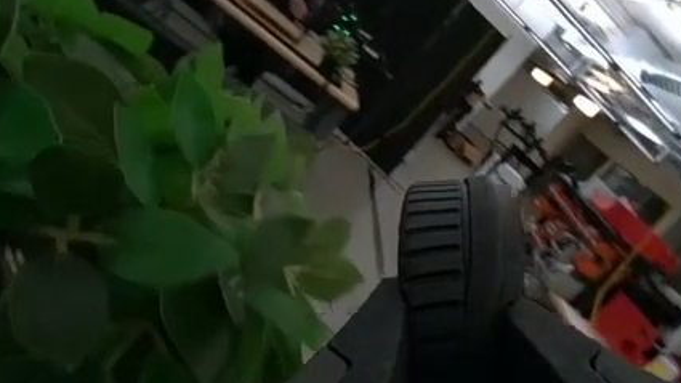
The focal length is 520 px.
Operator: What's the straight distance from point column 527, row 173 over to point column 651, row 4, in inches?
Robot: About 79 in.
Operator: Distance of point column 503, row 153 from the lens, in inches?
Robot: Point column 503, row 153 sits about 224 in away.
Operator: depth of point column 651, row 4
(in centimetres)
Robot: Approximately 451 cm.
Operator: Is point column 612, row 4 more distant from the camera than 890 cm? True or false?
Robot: False
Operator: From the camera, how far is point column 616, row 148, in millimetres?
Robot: It's roughly 5205 mm from the lens.
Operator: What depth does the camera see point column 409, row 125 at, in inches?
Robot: It's 193 in away.
